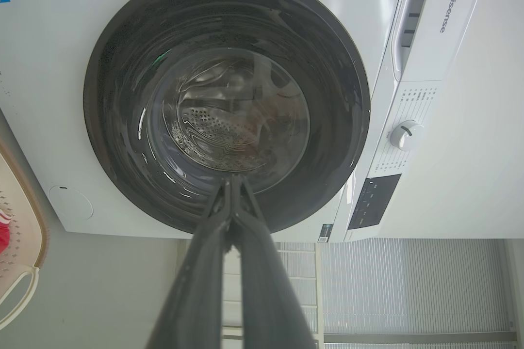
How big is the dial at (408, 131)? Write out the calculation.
True size ≈ 5.6 cm
Edges: (398, 148), (415, 122)
Apparent size = √((415 - 398)² + (148 - 122)²) = 31 px
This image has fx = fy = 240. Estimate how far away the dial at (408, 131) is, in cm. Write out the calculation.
Distance from the camera = focal length × true size / apparent size = 240 × 5.6 / 31 = 43.4 cm
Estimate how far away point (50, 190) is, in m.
0.56
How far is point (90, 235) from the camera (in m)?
0.78
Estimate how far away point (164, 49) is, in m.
0.37
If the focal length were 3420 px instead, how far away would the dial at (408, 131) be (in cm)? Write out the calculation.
Distance from the camera = focal length × true size / apparent size = 3420 × 5.6 / 31 = 617.8 cm
